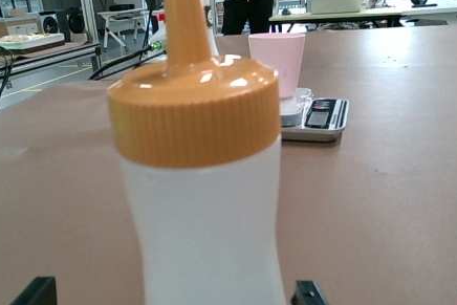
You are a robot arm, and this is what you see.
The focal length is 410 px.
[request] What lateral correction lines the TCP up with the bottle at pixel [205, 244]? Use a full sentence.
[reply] Centering the tool tip on the bottle calls for a sideways translation of 0.4 in to the right.
